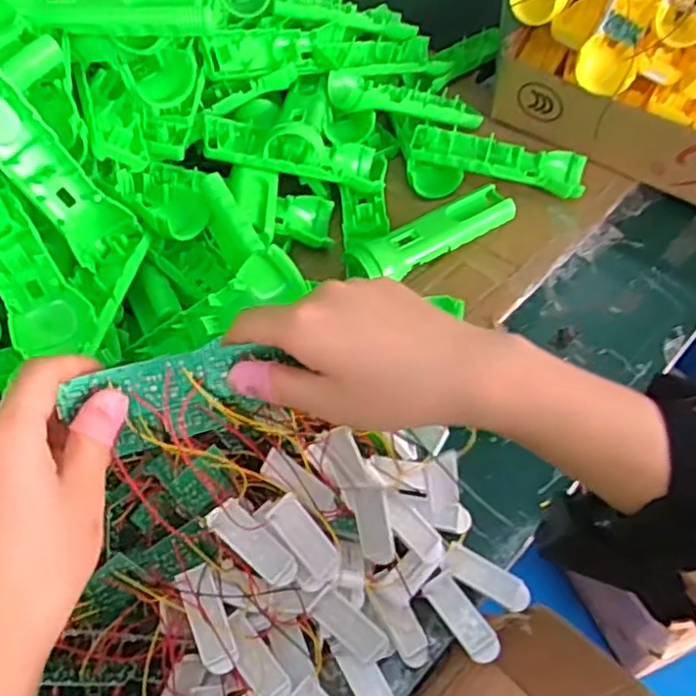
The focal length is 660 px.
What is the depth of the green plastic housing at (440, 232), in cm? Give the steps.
Endpoints: (347, 275), (515, 203)
Real size ≈ 16.0 cm
Size in pixels = √((515 - 347)² + (275 - 203)²) = 183 px
Depth = focal length × real size / size in pixels = 660 × 16.0 / 183 = 57.7 cm
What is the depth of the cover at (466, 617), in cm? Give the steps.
Endpoints: (432, 578), (494, 660)
Real size ≈ 6.4 cm
Size in pixels = √((494 - 432)² + (660 - 578)²) = 103 px
Depth = focal length × real size / size in pixels = 660 × 6.4 / 103 = 41.0 cm
